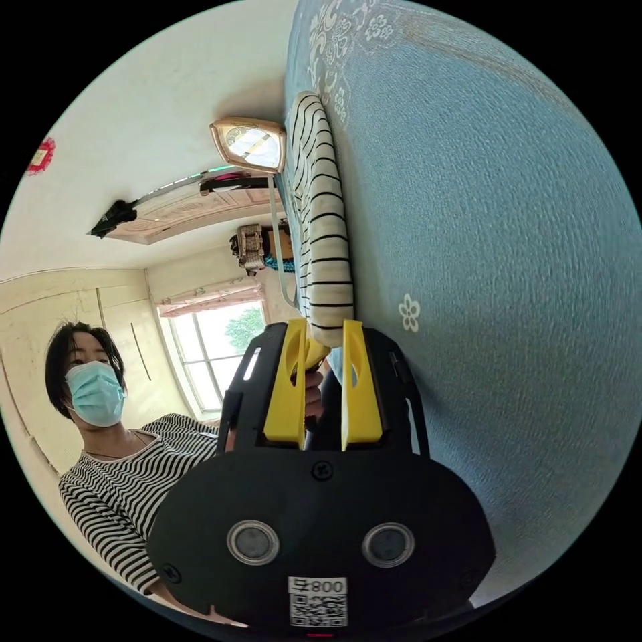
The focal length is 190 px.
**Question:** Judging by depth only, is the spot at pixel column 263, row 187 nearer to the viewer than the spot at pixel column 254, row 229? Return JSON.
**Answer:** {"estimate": true}

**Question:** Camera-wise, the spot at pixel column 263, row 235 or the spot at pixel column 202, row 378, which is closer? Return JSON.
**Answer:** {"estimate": "spot at pixel column 263, row 235"}

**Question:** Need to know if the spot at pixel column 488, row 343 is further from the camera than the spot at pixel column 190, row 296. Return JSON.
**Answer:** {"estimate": false}

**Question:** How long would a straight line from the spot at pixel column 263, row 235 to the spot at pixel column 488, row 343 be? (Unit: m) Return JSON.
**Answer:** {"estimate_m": 3.28}

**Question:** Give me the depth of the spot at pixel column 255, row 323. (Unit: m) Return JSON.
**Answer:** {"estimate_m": 4.05}

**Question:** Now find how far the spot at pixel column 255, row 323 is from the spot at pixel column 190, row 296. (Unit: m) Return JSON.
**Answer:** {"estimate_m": 1.58}

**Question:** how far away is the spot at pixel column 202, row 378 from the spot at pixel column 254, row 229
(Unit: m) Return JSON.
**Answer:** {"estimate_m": 3.92}

